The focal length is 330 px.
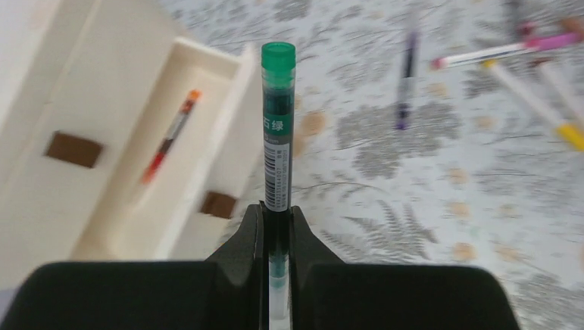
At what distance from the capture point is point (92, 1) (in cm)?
21.3

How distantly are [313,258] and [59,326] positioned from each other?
6.2 centimetres

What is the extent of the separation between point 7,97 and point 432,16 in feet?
1.322

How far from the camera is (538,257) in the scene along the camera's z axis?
1.009 feet

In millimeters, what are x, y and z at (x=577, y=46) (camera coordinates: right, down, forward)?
(282, -117, 326)

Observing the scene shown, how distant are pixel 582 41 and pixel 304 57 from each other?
0.283 m

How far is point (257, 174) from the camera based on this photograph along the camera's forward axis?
40.8cm

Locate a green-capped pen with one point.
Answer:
(278, 119)

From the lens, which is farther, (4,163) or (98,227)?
(98,227)

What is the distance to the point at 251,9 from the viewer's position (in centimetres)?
45.4

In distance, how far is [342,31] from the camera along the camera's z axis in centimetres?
40.6

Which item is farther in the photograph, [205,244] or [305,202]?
[305,202]

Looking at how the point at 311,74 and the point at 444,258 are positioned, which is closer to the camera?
the point at 444,258

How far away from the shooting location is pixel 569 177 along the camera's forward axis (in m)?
0.311

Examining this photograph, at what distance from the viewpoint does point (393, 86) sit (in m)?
0.376

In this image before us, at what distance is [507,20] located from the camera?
0.350 meters

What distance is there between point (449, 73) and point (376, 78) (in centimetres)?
7.8

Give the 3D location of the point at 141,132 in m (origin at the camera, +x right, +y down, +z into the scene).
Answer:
(-0.166, -0.036, 0.353)
